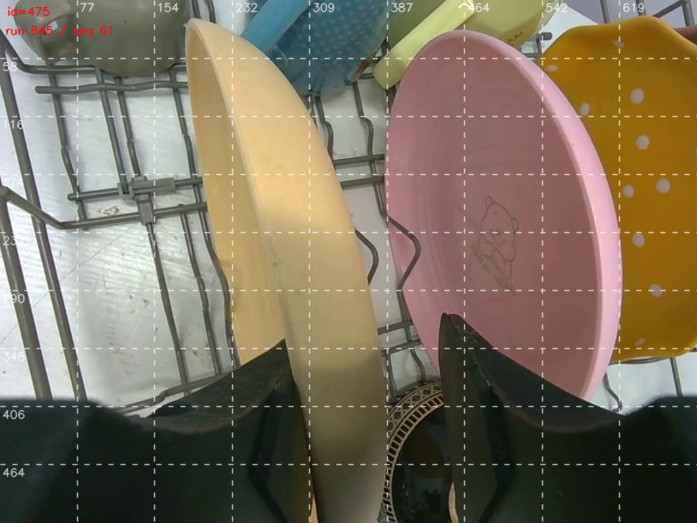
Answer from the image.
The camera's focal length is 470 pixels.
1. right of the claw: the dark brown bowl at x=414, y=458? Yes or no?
yes
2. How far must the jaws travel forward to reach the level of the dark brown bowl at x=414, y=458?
~0.008m
